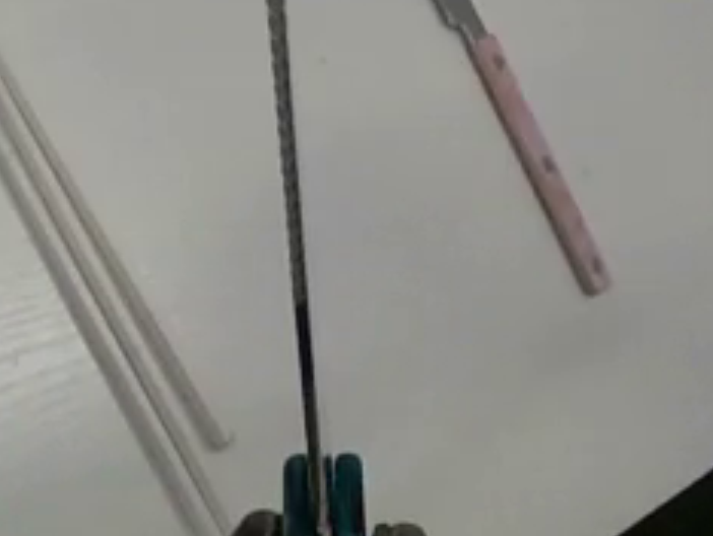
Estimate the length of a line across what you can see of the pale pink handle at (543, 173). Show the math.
Actual size ≈ 11.4 cm
Endpoints: (478, 37), (599, 289)
Size in pixels = √((599 - 478)² + (289 - 37)²) = 280 px
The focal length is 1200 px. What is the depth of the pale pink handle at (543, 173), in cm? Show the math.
Distance = focal length · actual size / size in pixels = 1200 · 11.4 / 280 = 48.9 cm
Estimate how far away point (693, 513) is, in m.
0.162
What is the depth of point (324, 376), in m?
0.402
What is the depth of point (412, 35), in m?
0.461
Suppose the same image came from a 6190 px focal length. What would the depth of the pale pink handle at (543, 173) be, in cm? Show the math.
Distance = focal length · actual size / size in pixels = 6190 · 11.4 / 280 = 252.0 cm
